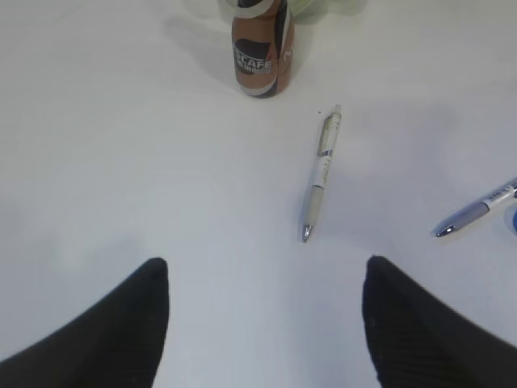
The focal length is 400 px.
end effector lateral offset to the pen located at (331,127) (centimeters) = right: 6.8
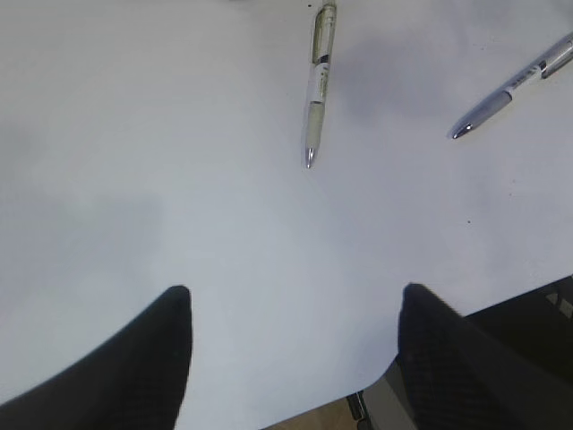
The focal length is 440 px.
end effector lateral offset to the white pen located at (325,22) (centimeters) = right: 2.8
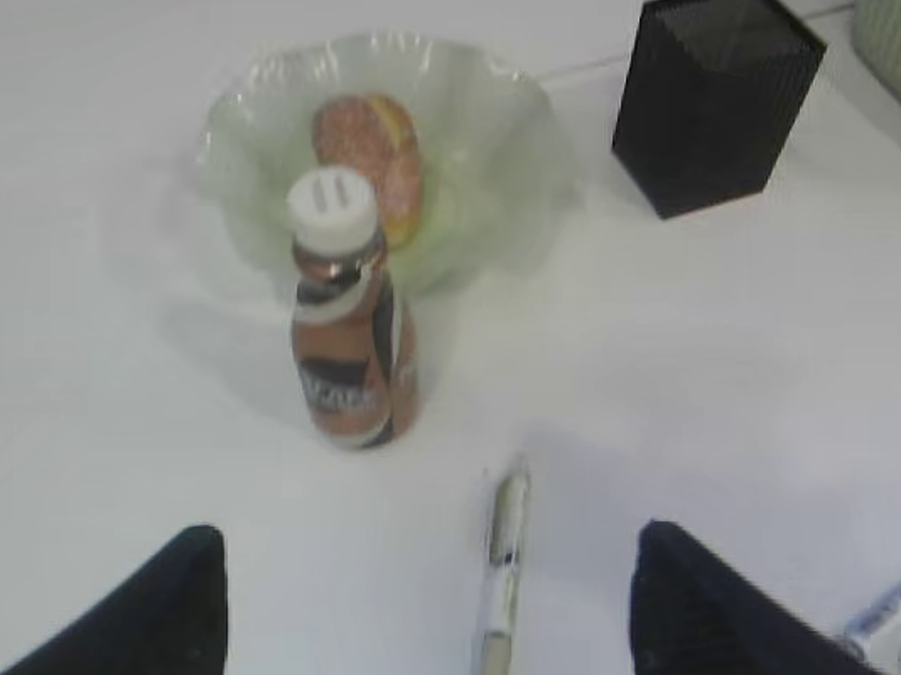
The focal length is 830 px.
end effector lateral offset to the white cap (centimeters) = left: 3.3
